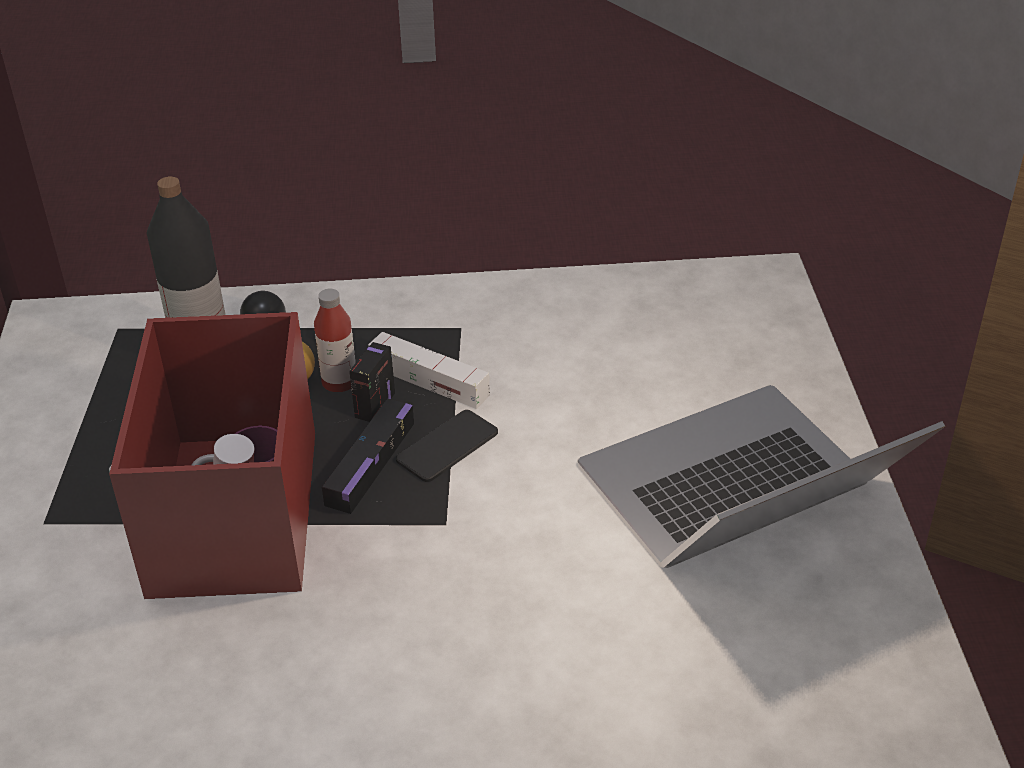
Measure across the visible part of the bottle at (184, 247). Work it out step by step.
True span ≈ 8.5 cm
Opposite edges: (151, 254), (211, 242)
Span in pixels = √((211 − 151)² + (254 − 242)²) = 61 px
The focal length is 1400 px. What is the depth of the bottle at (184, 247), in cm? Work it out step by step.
Depth = focal length × true span ÷ span in pixels = 1400 × 8.5 ÷ 61 = 195.1 cm
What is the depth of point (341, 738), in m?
1.62
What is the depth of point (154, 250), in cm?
199.9
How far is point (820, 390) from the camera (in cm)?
207.7
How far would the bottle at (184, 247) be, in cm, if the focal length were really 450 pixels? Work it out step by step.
Depth = focal length × true span ÷ span in pixels = 450 × 8.5 ÷ 61 = 62.7 cm
